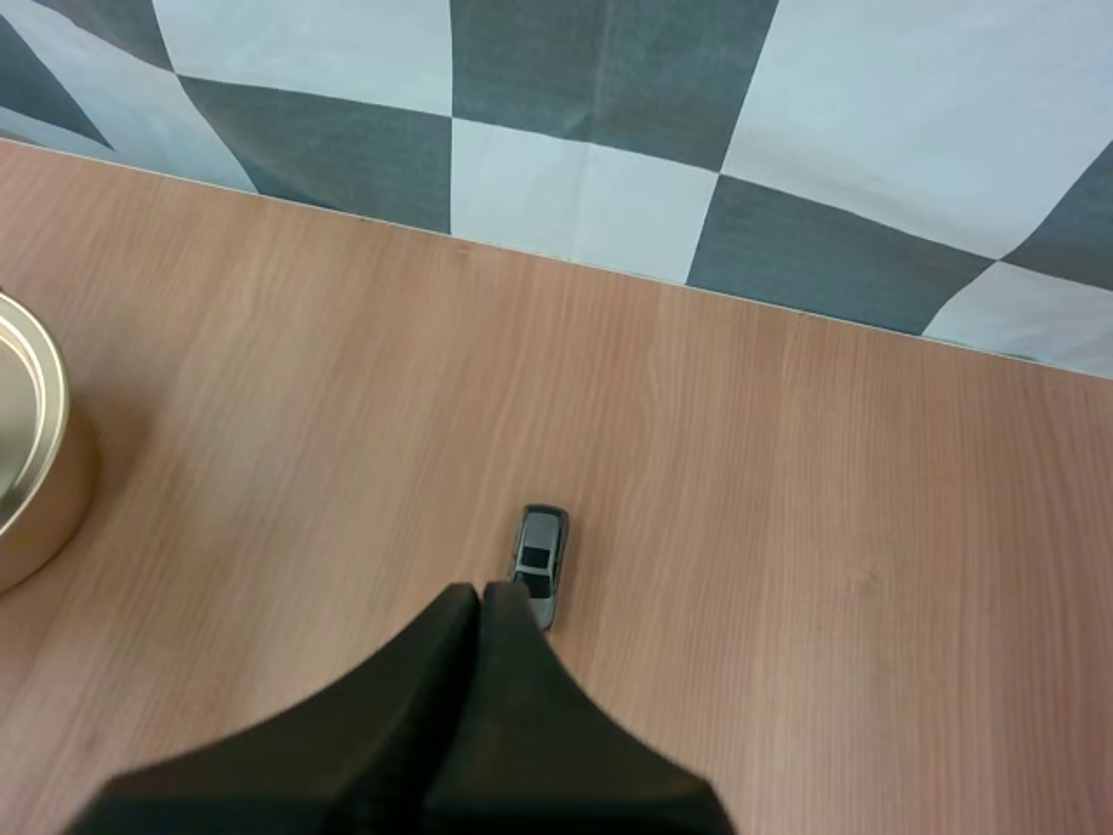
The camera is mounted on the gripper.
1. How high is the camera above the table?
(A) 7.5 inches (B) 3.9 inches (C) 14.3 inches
(C)
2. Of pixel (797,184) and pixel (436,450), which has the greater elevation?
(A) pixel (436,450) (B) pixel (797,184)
(B)
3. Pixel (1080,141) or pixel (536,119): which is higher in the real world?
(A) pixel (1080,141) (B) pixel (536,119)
(A)
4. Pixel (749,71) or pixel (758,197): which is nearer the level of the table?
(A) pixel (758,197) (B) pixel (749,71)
(A)
